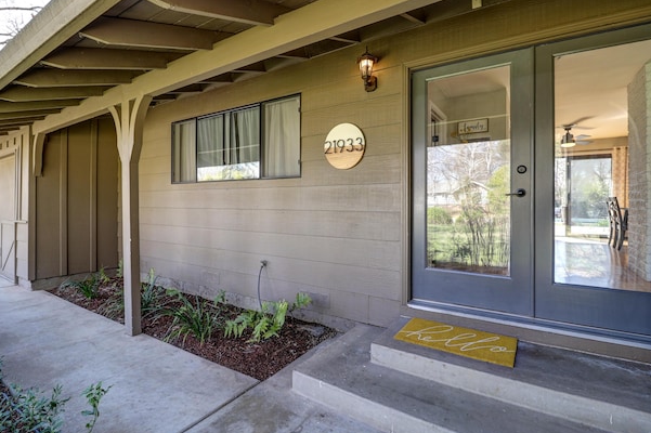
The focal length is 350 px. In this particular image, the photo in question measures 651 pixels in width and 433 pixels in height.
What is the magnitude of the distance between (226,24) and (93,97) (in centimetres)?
233

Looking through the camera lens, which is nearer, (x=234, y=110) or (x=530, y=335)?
(x=530, y=335)

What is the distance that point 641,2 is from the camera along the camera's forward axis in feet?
6.91

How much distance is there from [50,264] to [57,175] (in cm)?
137

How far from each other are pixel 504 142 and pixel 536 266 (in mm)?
940

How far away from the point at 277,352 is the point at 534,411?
1.93 m

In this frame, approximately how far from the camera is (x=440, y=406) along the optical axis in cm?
193

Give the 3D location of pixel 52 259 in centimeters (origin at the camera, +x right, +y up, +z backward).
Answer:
(-419, -65, -549)

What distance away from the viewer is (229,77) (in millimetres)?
4217

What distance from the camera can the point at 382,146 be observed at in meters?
3.08

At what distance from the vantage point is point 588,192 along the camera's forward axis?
8.24ft

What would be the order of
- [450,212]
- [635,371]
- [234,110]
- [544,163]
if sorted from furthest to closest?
1. [234,110]
2. [450,212]
3. [544,163]
4. [635,371]

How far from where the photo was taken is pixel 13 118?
456cm

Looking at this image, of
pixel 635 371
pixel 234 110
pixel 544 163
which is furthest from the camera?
pixel 234 110

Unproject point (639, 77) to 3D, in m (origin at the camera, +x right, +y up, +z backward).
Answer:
(2.09, 0.93, -2.31)

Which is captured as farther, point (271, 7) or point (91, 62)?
point (91, 62)

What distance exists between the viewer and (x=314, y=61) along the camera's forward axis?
355 centimetres

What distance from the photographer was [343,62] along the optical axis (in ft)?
11.0

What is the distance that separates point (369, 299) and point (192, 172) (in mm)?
3169

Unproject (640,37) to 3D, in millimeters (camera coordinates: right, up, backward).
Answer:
(1970, 1122, -2170)

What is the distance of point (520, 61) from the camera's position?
8.25 ft

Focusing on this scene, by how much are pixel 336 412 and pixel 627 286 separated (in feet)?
6.68

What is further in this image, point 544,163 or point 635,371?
point 544,163
